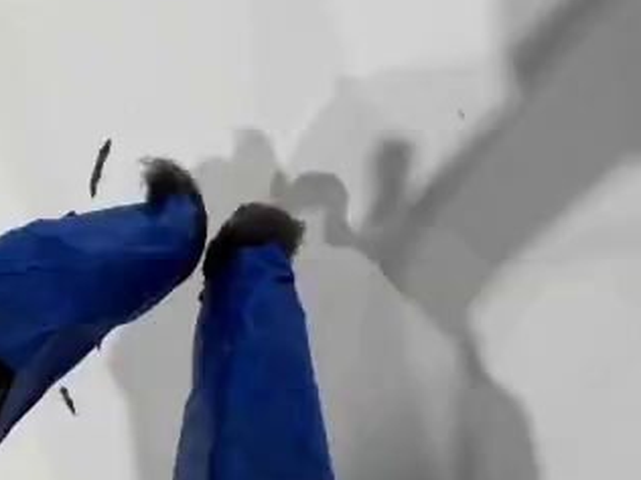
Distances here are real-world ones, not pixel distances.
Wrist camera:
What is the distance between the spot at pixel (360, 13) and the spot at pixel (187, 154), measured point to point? 4.1 cm.
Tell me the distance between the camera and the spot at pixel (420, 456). 17.5 cm.
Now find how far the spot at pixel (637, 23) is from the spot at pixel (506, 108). 2.2 cm.
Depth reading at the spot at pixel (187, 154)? 18.6 cm.
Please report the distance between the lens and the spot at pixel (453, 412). 17.2 cm.
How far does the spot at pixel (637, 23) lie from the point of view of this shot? 15.5 cm.
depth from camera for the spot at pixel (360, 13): 17.1 cm.
